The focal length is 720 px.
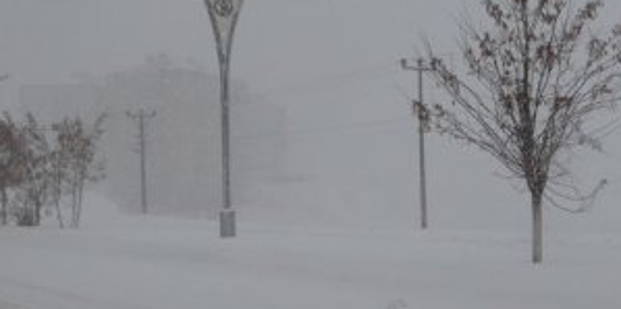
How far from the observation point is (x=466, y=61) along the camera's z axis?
12738mm

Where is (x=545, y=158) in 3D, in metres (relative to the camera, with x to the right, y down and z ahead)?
(4.06, 0.08, 12.34)

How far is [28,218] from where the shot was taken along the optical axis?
30.8 metres

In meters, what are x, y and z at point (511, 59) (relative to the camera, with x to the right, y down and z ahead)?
(3.45, -1.63, 12.32)

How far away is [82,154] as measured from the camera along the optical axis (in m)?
30.9

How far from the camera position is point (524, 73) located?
1226 cm

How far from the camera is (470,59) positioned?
1249 centimetres

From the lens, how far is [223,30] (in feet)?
56.7

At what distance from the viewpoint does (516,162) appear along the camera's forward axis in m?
12.6

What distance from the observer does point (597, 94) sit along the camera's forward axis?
40.2 ft

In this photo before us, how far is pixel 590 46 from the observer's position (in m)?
12.3
